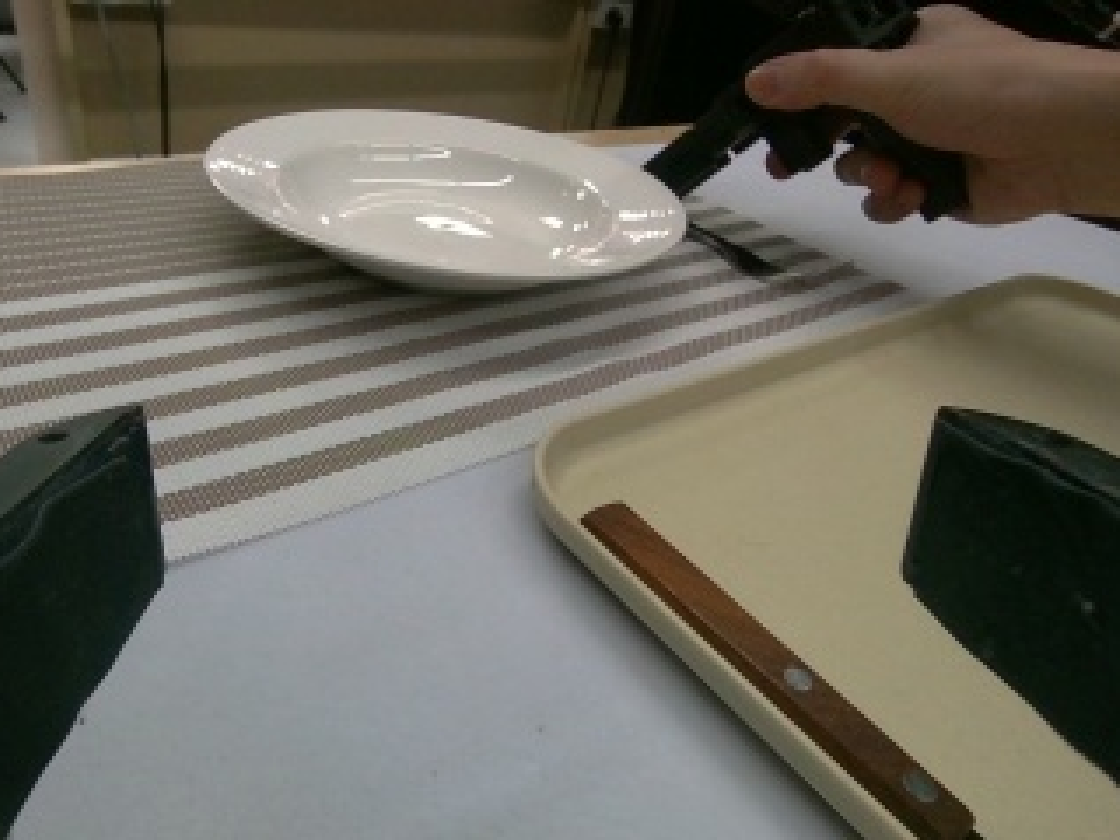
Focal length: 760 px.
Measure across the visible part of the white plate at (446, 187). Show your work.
Physical span ≈ 19.9 cm
Edges: (216, 186), (688, 218)
Apparent span = sqrt((688 - 216)^2 + (218 - 186)^2) = 473 px
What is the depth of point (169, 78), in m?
1.425
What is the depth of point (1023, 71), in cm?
29.9
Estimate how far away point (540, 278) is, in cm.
26.9
